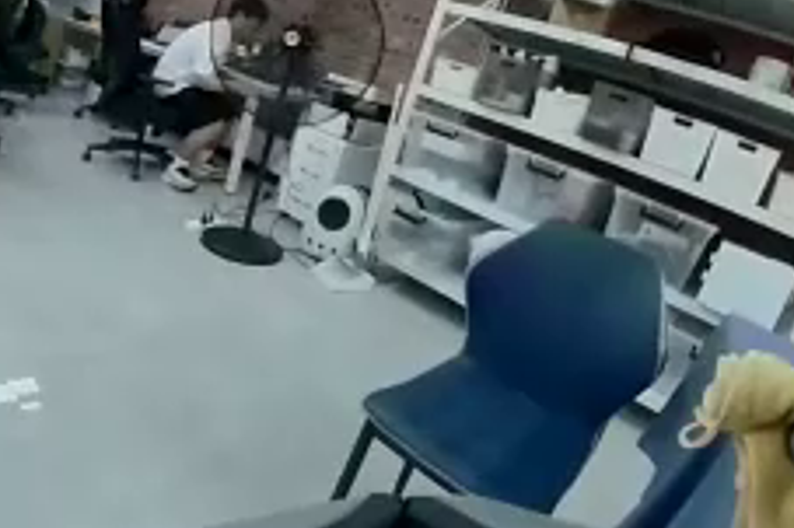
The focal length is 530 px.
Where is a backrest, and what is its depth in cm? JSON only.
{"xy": [564, 309], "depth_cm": 113.7}
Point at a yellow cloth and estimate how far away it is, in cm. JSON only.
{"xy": [792, 515], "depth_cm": 20.5}
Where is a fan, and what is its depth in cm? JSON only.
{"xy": [323, 26], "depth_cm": 233.8}
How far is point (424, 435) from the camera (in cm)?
93.5
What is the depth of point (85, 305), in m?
1.676
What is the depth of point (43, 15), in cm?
264.6
